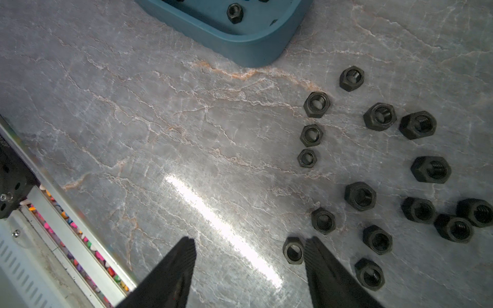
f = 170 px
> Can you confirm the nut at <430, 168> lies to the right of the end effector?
Yes.
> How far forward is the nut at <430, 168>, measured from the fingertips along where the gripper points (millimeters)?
Around 79 millimeters.
